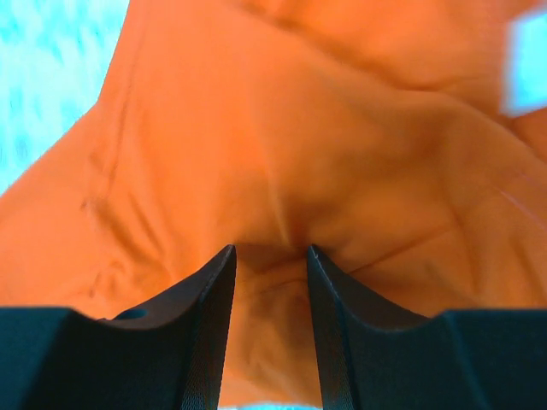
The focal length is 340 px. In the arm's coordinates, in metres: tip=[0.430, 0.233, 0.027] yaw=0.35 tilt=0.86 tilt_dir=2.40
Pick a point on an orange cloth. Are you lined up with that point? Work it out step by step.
Orange cloth: pixel (270, 127)
Spot straight below the gripper: (272, 250)
Offset right in the image ≈ 0.000 m
Offset up in the image ≈ 0.054 m
Image right, in the arm's axes = (cos(yaw), sin(yaw)) = (cos(0.35), sin(0.35)) = (0.939, 0.343)
Image up, in the arm's axes = (-sin(yaw), cos(yaw)) = (-0.343, 0.939)
Move = offset right * image right + offset up * image up = 0.000 * (0.939, 0.343) + 0.054 * (-0.343, 0.939) = (-0.019, 0.051) m
New position = tip + move = (0.430, 0.233) + (-0.019, 0.051) = (0.411, 0.284) m
Distance to move = sqrt((-0.019)^2 + 0.051^2) = 0.054 m
Lined up (within 0.02 m)? 0.054 >= 0.02, so no
